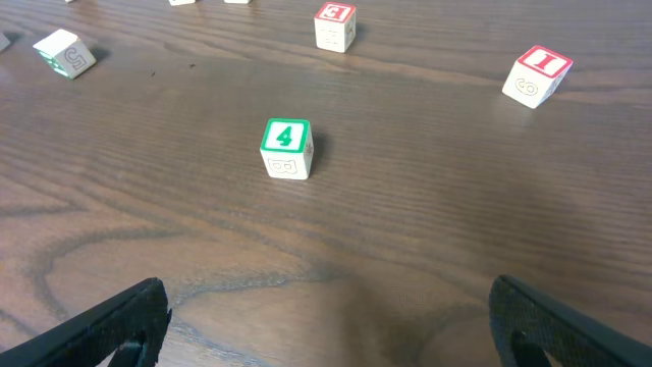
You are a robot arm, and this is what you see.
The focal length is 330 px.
What's the camera's distance to the spot at x=177, y=245?
Answer: The distance between the lens and the spot at x=177, y=245 is 21.7 cm.
What's the camera's distance to the spot at x=311, y=105?
Answer: The distance between the lens and the spot at x=311, y=105 is 28.0 cm.
What's the camera's distance to the spot at x=627, y=71?
Answer: The distance between the lens and the spot at x=627, y=71 is 27.6 cm.
What's the camera's distance to the spot at x=312, y=210?
Answer: The distance between the lens and the spot at x=312, y=210 is 22.4 cm.
What's the camera's distance to the spot at x=334, y=166?
Answer: The distance between the lens and the spot at x=334, y=166 is 24.3 cm.
What's the camera's distance to the spot at x=171, y=151?
Answer: The distance between the lens and the spot at x=171, y=151 is 26.2 cm.
